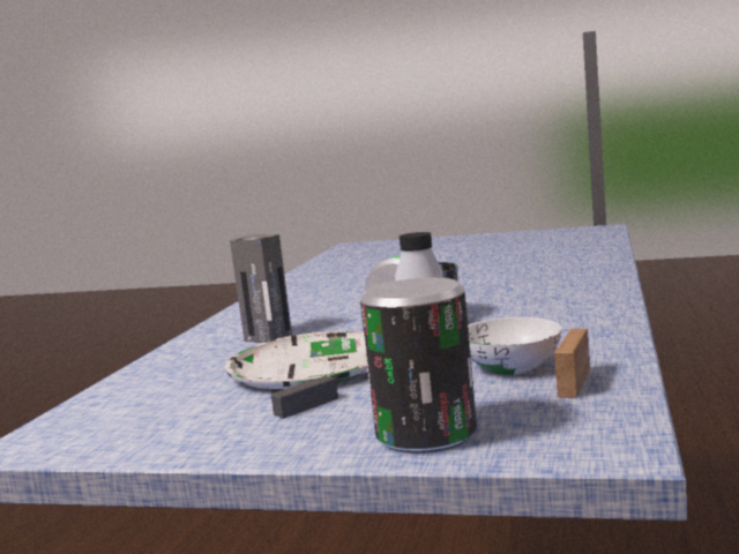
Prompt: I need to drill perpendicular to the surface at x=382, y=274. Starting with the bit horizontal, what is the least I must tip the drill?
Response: 1 degree

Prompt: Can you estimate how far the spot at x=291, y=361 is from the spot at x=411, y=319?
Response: 29.7cm

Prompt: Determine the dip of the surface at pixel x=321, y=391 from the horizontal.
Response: 90 degrees

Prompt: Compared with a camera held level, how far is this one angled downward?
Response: 11 degrees

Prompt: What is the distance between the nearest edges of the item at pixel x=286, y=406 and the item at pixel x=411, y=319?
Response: 8.3cm

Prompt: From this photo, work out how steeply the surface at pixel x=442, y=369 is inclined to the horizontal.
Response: 90 degrees

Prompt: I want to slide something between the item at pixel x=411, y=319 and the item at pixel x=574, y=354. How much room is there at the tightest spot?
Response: 8.0cm

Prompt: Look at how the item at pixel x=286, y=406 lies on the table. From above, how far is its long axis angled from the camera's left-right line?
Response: 40 degrees

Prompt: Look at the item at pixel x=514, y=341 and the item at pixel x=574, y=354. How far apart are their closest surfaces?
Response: 0.9cm

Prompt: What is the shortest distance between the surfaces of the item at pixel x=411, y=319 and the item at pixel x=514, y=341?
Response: 7.9cm

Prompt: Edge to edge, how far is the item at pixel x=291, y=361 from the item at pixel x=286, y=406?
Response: 1.0cm

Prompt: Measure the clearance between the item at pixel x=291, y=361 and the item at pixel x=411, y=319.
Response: 10.5cm

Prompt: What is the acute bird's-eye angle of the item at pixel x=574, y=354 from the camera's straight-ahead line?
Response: 25 degrees

